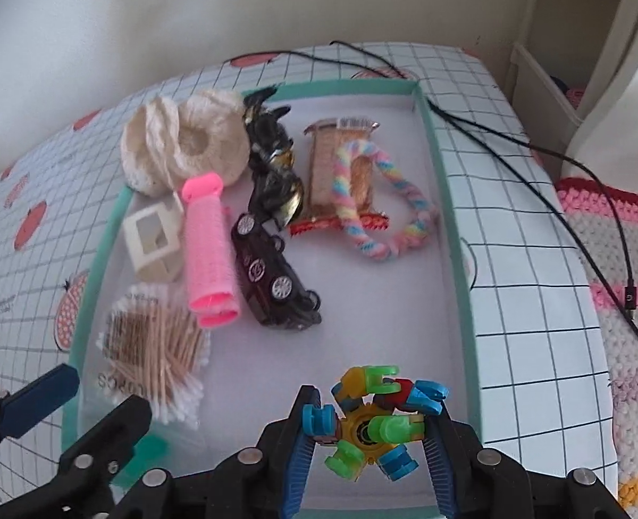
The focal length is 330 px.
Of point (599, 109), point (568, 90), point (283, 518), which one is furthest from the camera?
point (568, 90)

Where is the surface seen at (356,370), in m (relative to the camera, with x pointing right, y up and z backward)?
(0.012, -0.038, -0.107)

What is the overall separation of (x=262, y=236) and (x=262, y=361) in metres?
0.067

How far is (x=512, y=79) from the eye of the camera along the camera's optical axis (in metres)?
0.381

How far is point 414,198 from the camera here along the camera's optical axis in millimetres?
199

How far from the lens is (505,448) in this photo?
12.7 cm

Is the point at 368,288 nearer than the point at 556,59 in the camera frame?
Yes

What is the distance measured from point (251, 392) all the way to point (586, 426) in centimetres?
19.4

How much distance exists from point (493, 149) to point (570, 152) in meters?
0.065

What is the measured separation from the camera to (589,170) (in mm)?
179

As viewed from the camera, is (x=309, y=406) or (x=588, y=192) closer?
(x=309, y=406)

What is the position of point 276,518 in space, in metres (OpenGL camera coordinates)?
(-0.013, -0.059, -0.059)

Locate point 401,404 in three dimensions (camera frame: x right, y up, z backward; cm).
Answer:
(2.6, -4.6, -9.5)

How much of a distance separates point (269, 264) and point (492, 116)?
0.797 ft

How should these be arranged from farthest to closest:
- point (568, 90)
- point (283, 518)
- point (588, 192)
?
point (568, 90), point (588, 192), point (283, 518)

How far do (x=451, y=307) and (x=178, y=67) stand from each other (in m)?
0.533

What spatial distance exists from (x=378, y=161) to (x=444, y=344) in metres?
0.116

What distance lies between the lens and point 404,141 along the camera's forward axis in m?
0.237

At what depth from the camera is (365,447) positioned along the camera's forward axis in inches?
3.61

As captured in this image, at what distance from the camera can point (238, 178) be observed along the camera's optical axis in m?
0.226

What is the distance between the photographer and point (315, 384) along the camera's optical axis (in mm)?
158

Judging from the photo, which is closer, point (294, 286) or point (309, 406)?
point (309, 406)

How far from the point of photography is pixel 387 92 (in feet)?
0.819
